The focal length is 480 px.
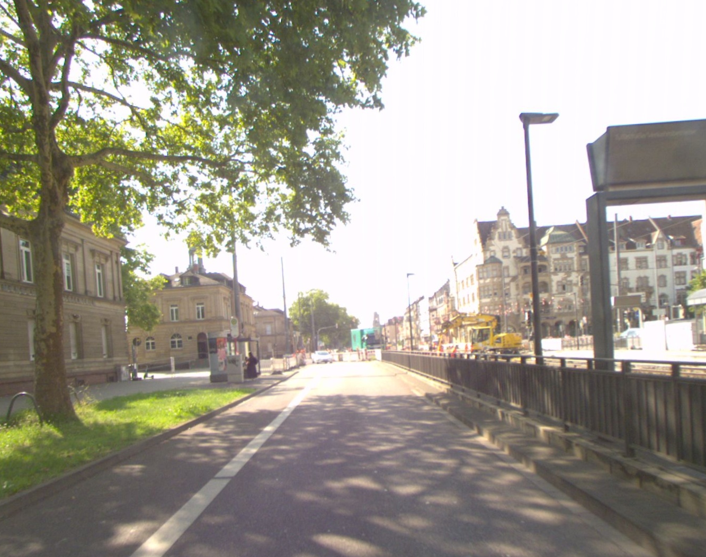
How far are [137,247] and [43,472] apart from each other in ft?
133

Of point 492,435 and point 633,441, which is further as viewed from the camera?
point 492,435

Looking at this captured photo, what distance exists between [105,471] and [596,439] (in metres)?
6.32

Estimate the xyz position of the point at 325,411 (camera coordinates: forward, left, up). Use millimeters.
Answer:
(12193, 736, -3486)

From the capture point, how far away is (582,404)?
17.9 feet

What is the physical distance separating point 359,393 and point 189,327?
4852 cm

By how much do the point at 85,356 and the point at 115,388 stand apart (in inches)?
179

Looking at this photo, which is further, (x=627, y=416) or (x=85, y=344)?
(x=85, y=344)

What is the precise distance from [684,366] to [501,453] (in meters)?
16.8

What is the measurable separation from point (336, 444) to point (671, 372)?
53.4 feet

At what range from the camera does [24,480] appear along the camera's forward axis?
6.00 meters

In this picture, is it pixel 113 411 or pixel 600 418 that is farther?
pixel 113 411

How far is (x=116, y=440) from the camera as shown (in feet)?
28.6

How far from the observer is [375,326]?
55490 mm

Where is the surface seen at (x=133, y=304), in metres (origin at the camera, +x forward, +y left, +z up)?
(39.67, 18.38, -2.20)

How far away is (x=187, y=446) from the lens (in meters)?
8.32

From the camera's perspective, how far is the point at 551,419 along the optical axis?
6.37m

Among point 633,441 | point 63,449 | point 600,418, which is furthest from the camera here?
point 63,449

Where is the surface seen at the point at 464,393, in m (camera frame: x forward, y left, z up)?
(11.28, -2.64, -2.74)

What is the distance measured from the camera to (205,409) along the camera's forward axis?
42.1 ft

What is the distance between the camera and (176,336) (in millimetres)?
59844

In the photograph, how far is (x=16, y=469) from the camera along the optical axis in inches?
261

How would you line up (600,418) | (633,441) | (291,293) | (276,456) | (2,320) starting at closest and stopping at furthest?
(633,441)
(600,418)
(276,456)
(2,320)
(291,293)
